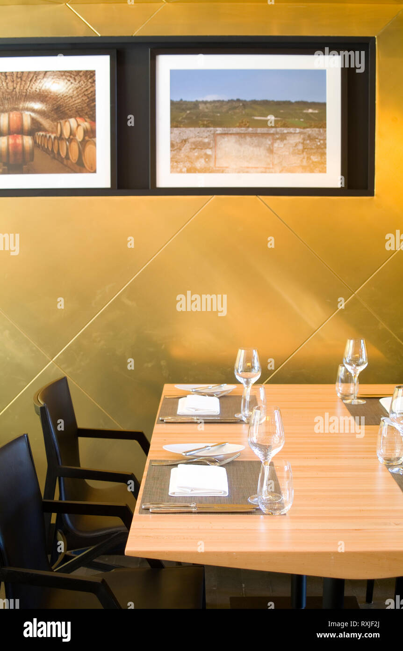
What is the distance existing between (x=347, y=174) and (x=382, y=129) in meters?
0.28

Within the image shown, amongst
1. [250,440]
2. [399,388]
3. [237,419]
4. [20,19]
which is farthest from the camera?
[20,19]

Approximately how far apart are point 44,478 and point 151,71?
2.19 metres

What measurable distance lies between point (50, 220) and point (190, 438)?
155cm

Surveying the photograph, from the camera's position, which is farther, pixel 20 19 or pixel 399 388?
pixel 20 19

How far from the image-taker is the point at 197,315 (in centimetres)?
297

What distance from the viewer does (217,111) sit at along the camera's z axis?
291 cm

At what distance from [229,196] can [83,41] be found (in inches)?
41.4

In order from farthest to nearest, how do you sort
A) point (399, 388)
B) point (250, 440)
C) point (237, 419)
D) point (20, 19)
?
point (20, 19), point (237, 419), point (399, 388), point (250, 440)

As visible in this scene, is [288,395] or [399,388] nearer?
[399,388]

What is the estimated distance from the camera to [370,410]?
221 centimetres

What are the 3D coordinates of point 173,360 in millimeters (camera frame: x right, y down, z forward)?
(-145, 184, 2988)

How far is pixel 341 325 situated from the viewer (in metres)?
2.97

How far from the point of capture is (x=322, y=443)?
1.86m

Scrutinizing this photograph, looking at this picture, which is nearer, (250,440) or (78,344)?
(250,440)

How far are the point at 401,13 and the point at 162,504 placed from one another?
8.80 ft

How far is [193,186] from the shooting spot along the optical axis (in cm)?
292

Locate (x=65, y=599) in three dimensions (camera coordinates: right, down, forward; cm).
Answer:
(-39, 79, 165)

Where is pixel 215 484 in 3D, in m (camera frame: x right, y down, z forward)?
(0.04, 0.42, 1.50)

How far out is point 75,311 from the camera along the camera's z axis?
296cm

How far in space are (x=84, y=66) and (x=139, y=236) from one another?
2.94ft

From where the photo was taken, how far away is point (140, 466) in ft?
9.91

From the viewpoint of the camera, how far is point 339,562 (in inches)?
47.7
